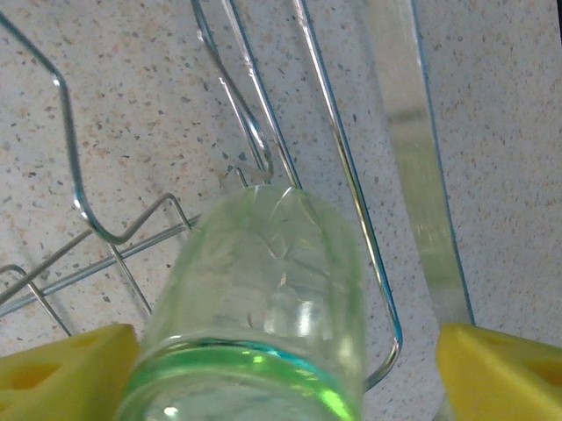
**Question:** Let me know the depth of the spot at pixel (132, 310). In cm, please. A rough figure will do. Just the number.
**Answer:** 17

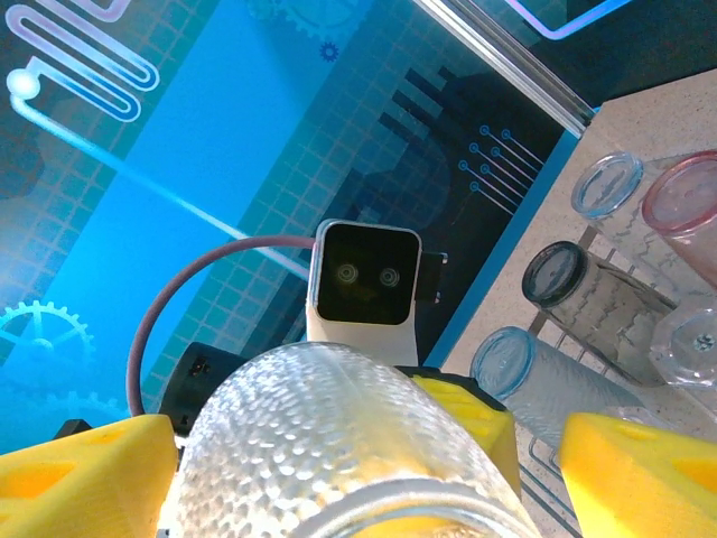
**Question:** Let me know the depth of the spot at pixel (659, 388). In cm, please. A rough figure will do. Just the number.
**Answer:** 40

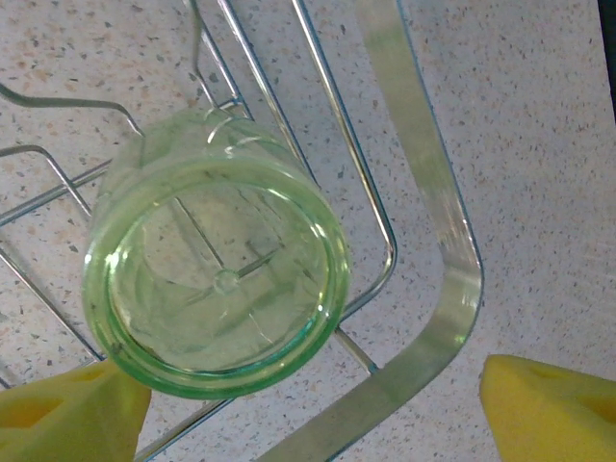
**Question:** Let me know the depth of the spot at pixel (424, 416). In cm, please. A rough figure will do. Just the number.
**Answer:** 26

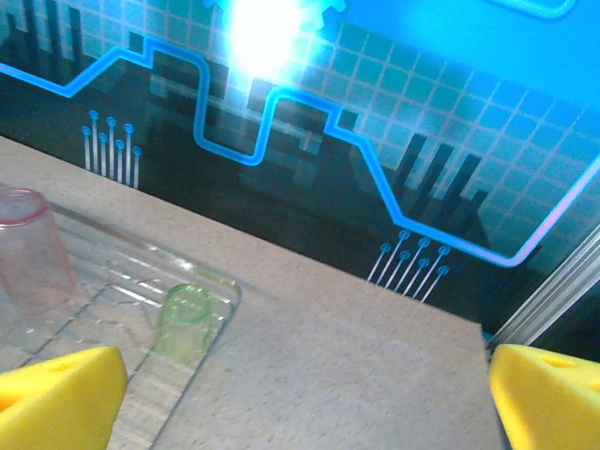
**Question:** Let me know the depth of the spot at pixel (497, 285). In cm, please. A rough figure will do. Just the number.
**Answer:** 65

